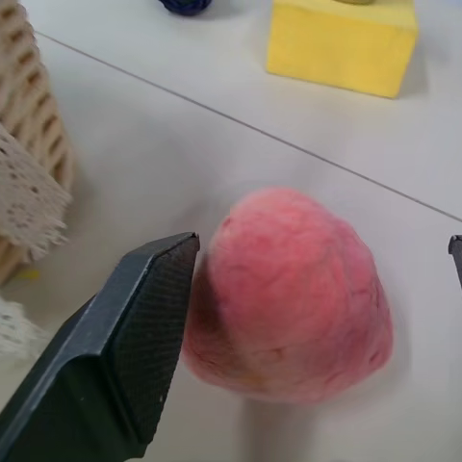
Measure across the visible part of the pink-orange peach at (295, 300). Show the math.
True size ≈ 5.5 cm
Opposite edges: (278, 402), (313, 199)
Apparent size = √((313 - 278)² + (402 - 199)²) = 206 px
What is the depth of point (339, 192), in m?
0.198
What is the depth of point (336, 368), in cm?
9.3
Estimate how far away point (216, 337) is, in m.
0.092
